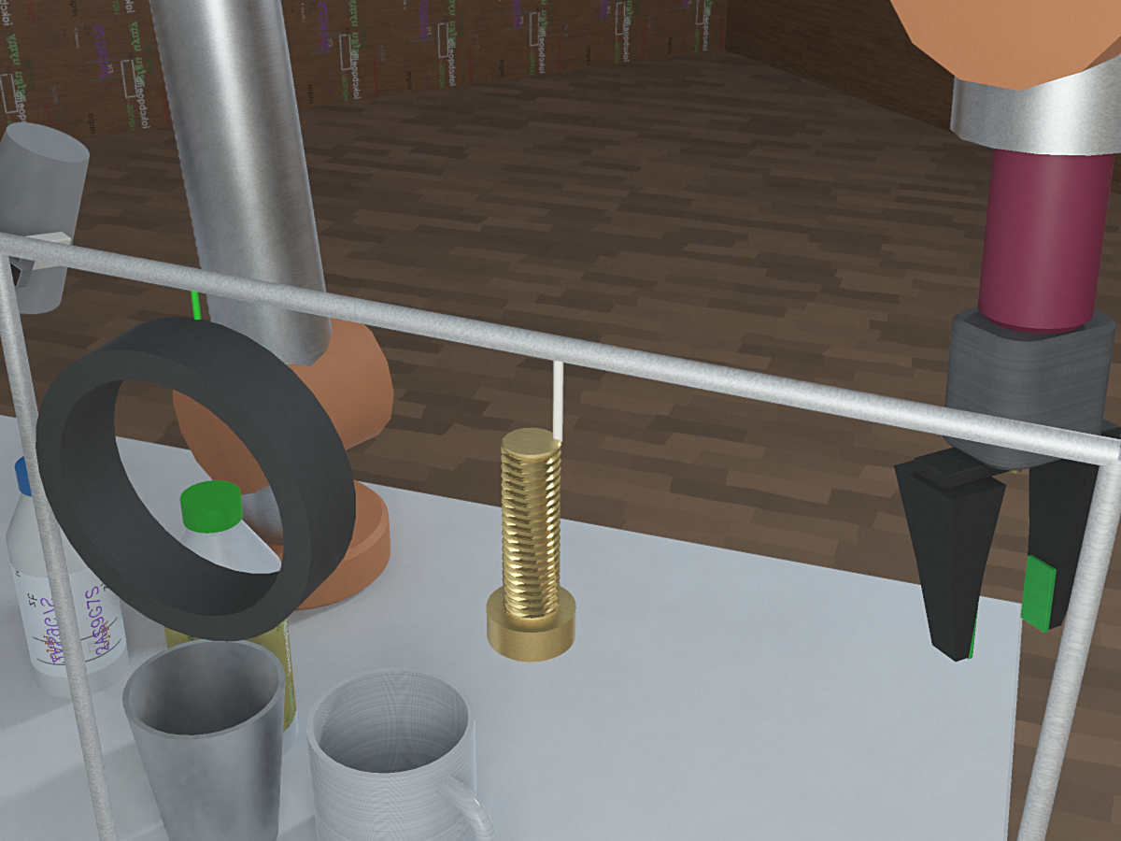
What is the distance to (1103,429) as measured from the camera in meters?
0.550

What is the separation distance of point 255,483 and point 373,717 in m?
0.182

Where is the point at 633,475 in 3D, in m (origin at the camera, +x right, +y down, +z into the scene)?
(0.118, 0.088, 2.269)

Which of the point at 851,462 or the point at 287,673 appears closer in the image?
the point at 287,673

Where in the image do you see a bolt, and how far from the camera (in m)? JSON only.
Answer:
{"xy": [531, 554], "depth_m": 0.372}

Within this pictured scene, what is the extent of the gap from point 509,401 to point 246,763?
1.840 m

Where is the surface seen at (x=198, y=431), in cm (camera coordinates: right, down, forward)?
(-22.2, 0.7, 86.6)

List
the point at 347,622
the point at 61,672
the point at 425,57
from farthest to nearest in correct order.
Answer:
the point at 425,57
the point at 347,622
the point at 61,672

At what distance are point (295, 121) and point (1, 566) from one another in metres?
0.364

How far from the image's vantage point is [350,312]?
371mm

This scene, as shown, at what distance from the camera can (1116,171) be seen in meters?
3.488

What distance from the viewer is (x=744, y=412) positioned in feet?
8.076

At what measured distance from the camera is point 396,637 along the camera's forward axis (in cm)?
86.5

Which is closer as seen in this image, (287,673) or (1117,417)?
(287,673)

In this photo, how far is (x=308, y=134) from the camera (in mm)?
3872

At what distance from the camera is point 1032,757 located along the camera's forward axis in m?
1.692

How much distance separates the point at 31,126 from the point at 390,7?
10.913ft

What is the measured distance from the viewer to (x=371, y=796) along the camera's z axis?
655mm
